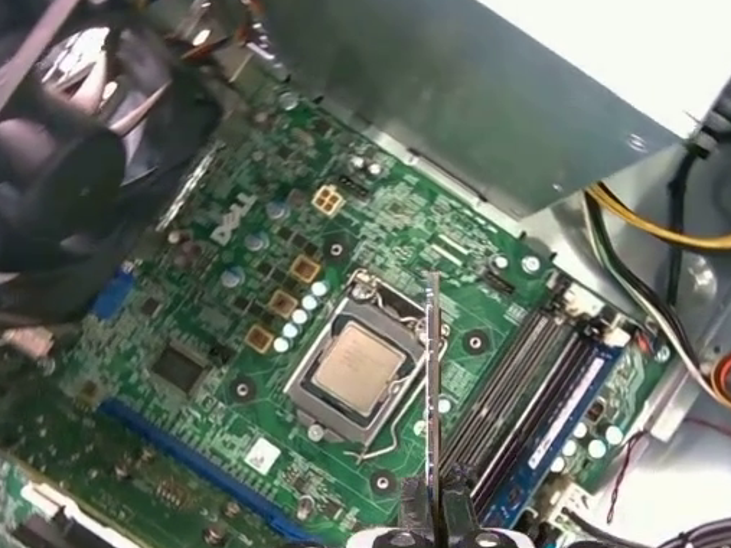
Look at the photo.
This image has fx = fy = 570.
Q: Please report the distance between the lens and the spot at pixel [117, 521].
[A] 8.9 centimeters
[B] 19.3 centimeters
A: [B]
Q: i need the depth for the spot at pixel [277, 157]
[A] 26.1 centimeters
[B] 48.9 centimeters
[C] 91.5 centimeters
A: [A]
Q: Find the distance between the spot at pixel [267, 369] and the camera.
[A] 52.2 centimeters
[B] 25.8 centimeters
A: [B]
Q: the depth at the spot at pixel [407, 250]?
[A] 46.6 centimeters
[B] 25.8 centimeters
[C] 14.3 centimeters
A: [B]
